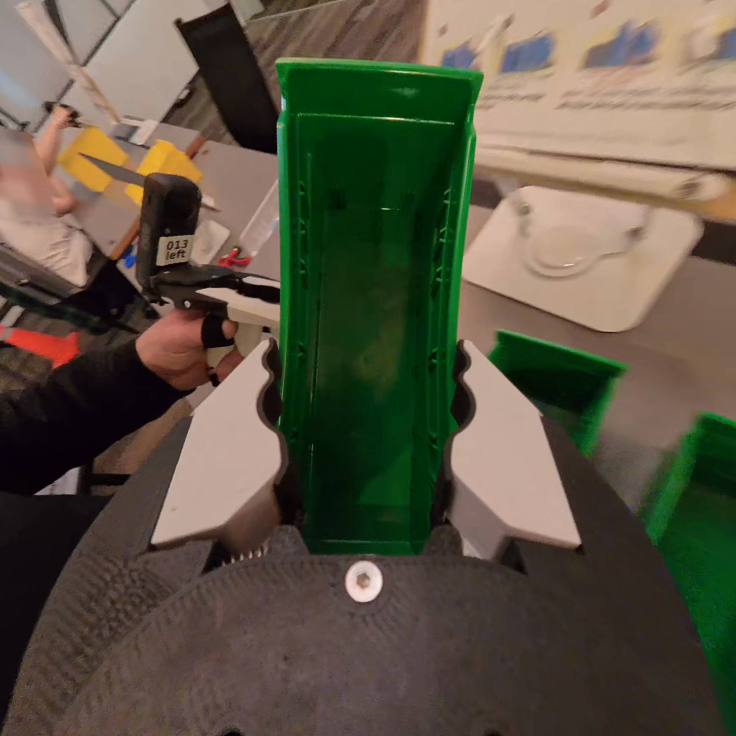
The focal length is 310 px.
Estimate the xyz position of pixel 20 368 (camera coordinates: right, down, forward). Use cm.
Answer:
(-354.0, 1.0, 314.2)

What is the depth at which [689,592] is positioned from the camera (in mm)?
262

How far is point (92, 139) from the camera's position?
1730 millimetres

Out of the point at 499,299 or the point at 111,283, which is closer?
the point at 499,299

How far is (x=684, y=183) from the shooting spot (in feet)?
0.672

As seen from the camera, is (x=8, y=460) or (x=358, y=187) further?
(x=8, y=460)

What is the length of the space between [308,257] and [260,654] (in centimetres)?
18.1

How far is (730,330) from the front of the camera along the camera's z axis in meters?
0.307

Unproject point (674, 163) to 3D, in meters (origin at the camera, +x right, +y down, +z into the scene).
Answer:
(0.211, -0.141, 0.213)

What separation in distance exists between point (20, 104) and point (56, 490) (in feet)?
16.309

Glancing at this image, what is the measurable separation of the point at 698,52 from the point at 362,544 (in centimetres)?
37.4

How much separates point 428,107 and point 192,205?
0.227 meters

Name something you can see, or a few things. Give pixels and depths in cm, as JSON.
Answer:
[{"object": "green bin", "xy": [370, 278], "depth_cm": 23.6}, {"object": "grey table", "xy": [657, 318], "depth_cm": 33.6}]

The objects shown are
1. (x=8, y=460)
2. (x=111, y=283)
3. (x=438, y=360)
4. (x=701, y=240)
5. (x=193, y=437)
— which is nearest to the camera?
(x=193, y=437)

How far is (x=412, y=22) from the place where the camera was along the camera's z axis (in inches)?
90.49

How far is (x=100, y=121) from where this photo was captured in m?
3.498

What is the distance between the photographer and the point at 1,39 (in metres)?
2.937

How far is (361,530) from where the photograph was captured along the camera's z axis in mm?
212
